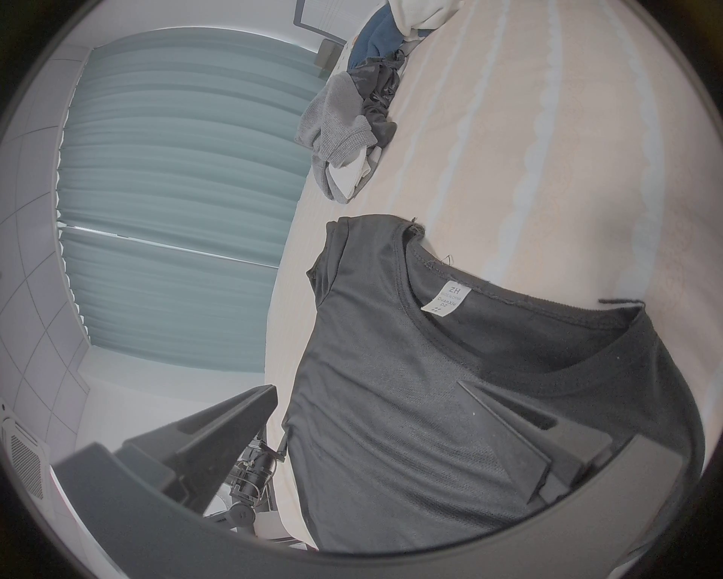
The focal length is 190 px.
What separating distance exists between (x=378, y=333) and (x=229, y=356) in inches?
98.57

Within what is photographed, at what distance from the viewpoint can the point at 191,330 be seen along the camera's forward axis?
163.2cm

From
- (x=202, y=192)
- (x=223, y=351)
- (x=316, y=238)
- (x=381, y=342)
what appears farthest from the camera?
(x=223, y=351)

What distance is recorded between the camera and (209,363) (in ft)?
6.367

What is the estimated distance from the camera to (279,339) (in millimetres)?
759

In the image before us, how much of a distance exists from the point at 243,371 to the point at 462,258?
2.844 meters

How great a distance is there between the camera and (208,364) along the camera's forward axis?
6.381 feet

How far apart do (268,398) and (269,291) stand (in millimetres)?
1843

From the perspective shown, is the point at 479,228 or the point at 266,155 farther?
the point at 266,155

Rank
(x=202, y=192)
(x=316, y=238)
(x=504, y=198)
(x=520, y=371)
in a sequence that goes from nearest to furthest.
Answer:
(x=520, y=371)
(x=504, y=198)
(x=316, y=238)
(x=202, y=192)

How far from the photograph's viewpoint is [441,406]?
0.116 m

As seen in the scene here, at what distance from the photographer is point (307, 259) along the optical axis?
0.531 metres

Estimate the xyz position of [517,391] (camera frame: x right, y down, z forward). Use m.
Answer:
(0.083, 0.054, 0.079)

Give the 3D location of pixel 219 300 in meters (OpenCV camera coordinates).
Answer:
(-1.324, 0.098, 1.587)

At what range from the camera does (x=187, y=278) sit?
4.457 ft

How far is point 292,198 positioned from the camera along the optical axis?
136.0cm

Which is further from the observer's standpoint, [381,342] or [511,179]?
[381,342]

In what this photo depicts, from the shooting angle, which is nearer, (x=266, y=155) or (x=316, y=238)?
(x=316, y=238)

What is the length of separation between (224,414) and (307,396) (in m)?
0.324

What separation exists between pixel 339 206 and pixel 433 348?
0.333 meters

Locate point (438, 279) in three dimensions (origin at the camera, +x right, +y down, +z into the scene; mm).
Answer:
(59, -8, 142)

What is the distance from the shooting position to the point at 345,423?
0.688 ft

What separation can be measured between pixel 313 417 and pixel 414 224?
1.089ft
